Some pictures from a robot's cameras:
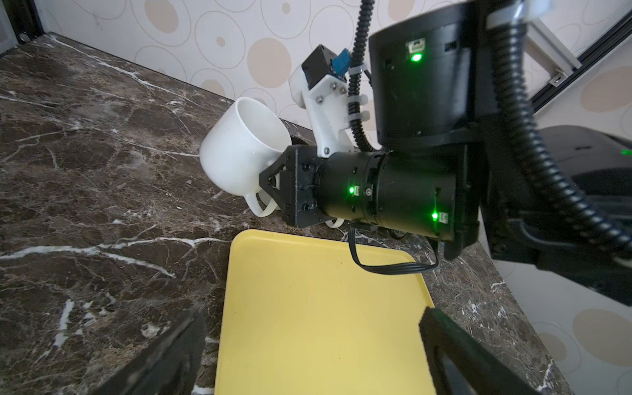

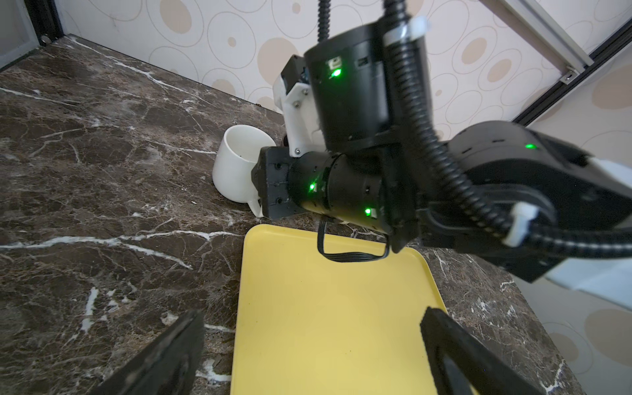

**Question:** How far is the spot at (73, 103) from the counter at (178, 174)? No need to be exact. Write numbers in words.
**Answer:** nineteen centimetres

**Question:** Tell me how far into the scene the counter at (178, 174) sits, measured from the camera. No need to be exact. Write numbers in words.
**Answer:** thirty-five centimetres

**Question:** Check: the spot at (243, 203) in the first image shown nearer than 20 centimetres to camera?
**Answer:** nope

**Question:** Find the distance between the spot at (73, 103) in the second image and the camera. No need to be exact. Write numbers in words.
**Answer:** thirty-four centimetres

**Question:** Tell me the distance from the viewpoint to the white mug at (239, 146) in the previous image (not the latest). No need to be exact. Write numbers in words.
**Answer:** twenty-four centimetres

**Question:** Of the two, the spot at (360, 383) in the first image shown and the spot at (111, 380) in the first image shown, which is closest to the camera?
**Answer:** the spot at (111, 380) in the first image shown

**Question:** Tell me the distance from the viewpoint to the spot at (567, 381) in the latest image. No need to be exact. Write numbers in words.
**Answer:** forty-six centimetres

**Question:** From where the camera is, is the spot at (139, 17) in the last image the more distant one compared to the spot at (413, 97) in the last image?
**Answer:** yep

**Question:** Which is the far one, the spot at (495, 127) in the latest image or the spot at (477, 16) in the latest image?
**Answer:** the spot at (477, 16) in the latest image

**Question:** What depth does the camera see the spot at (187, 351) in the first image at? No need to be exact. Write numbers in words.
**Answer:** eight centimetres

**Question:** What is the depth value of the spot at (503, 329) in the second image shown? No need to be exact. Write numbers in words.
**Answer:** forty-seven centimetres

